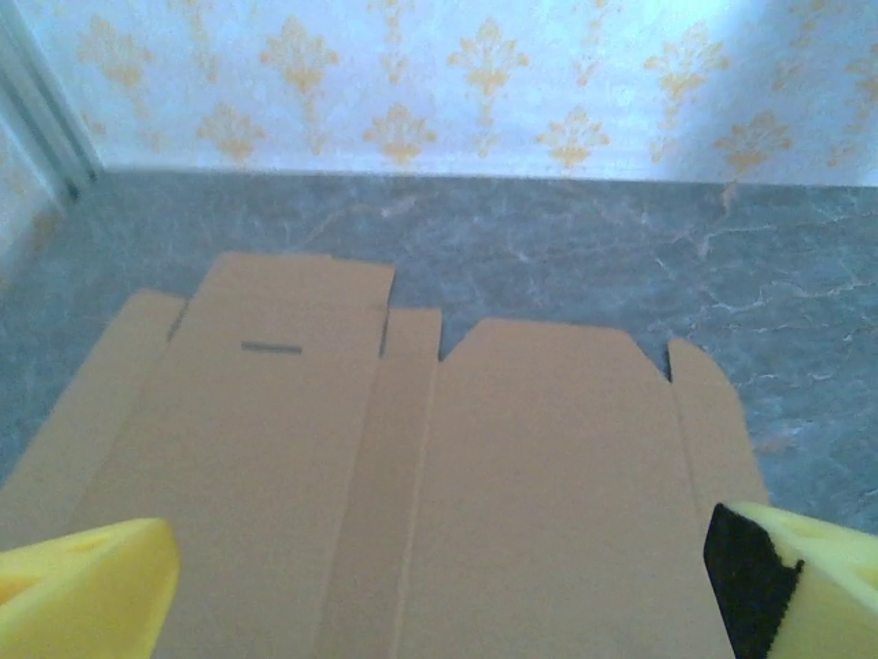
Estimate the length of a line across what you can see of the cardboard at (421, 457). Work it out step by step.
True span ≈ 40.3 cm
Edge pixels: (35, 454), (754, 460)
Span in pixels = √((754 - 35)² + (460 - 454)²) = 719 px
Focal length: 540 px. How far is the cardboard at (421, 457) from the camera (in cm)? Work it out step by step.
Depth = focal length · true span / span in pixels = 540 · 40.3 / 719 = 30.3 cm
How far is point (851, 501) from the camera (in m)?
0.278
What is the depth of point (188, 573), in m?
0.261
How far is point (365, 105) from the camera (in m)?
0.427
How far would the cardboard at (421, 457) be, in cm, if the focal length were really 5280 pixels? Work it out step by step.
Depth = focal length · true span / span in pixels = 5280 · 40.3 / 719 = 295.9 cm
